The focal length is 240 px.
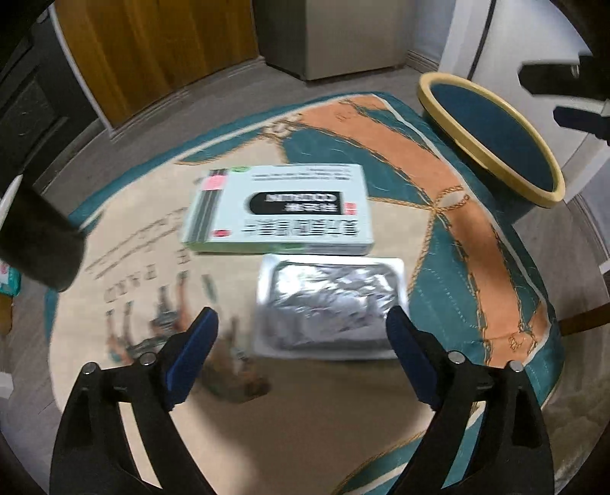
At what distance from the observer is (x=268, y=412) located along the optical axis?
0.120 metres

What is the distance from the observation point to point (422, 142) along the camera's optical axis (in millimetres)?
199

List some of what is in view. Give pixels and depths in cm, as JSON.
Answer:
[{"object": "silver foil blister pack", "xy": [330, 306], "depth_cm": 13.7}, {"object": "patterned rug", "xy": [450, 244], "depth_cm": 15.8}]

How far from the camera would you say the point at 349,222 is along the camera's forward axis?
0.472 ft

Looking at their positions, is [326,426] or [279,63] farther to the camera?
[279,63]

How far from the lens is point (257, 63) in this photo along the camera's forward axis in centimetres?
67.9

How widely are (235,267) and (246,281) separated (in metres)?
0.014

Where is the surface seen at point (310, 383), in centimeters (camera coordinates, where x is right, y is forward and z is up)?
(0.5, 12.8, -8.2)

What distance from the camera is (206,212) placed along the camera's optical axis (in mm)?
151

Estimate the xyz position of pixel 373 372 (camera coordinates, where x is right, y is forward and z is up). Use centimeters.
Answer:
(4.4, 12.7, -7.6)

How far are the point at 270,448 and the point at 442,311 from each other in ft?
0.483

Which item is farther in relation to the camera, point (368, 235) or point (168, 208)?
point (168, 208)

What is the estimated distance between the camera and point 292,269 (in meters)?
0.151

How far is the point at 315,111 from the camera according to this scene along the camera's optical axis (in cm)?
22.2

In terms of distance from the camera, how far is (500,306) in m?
0.132

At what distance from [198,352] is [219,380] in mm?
63

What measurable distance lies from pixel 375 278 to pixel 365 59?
2.919 feet

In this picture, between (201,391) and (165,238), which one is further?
(165,238)
